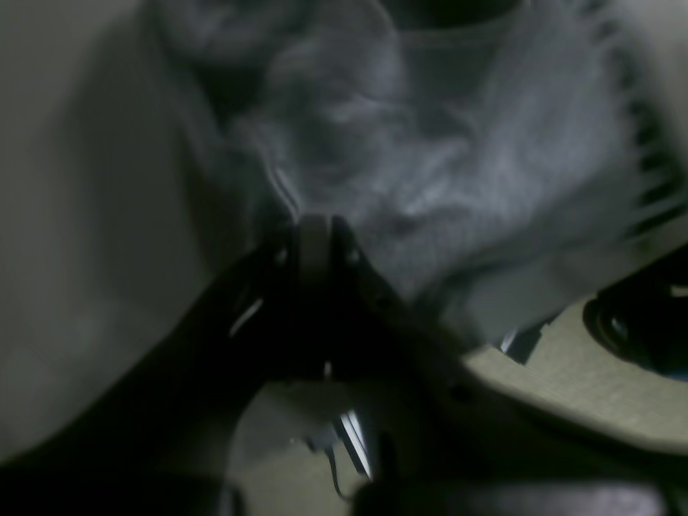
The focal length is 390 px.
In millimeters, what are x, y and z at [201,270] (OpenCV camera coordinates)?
(-64, 6, 168)

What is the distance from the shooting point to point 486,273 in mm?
182

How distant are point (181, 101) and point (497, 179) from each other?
146 mm

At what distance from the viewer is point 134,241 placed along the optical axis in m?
0.165

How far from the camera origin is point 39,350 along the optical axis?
155mm

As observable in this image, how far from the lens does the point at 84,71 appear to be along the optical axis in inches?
6.60

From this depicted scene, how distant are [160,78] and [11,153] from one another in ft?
0.242

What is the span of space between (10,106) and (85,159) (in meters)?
0.041

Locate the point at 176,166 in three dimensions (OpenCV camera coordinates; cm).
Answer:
(-7.5, -4.1, 16.9)

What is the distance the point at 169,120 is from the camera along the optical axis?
0.553 ft

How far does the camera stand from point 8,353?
0.500ft

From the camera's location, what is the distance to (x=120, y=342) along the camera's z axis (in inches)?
6.32

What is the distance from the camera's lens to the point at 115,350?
0.525 ft

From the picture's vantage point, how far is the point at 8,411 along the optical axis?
151 millimetres

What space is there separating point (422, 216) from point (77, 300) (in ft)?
0.507

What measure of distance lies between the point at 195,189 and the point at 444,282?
0.385ft

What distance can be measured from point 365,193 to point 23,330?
159 millimetres

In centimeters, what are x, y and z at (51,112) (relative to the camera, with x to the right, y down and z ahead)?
(-13.1, -6.6, 16.3)
